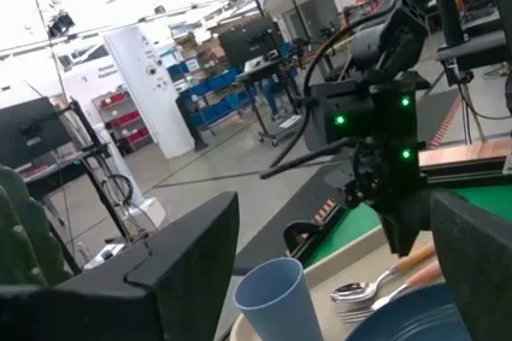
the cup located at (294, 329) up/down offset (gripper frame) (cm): 29.0 down
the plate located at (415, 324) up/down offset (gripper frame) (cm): 31.0 down
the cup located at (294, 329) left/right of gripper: left
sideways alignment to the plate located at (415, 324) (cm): 12.6 right
